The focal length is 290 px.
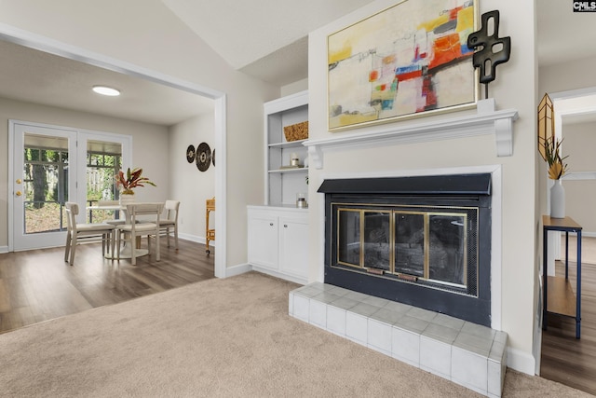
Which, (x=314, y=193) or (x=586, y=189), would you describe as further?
(x=586, y=189)

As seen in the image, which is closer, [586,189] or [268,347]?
[268,347]

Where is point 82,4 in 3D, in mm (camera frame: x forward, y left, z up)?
(2375, 1754, 1583)

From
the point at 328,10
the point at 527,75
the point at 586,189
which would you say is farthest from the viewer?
the point at 586,189

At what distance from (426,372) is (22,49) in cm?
479

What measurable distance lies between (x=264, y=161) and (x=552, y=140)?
10.2 ft

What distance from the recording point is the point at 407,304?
2.10 metres

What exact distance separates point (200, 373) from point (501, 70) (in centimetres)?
250

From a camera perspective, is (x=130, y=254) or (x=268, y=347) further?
(x=130, y=254)

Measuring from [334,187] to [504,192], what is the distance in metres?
1.18

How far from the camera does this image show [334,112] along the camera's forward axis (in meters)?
2.59

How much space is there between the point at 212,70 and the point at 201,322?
266 cm

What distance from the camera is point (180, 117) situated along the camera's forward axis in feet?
20.0

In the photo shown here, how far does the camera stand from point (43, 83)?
4168 mm

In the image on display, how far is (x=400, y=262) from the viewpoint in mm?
2172

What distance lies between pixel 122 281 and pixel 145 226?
3.88 feet

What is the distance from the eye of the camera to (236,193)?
3592 millimetres

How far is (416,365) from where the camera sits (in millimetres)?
1703

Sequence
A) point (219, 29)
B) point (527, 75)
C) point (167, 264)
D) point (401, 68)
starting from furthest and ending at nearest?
point (167, 264), point (219, 29), point (401, 68), point (527, 75)

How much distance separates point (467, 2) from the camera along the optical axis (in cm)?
185

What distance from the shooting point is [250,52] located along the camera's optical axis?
10.6 feet

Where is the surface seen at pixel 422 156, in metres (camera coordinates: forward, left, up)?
(2.08, -0.89, 0.31)

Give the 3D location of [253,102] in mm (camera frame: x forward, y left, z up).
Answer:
(3793, 575, 1258)
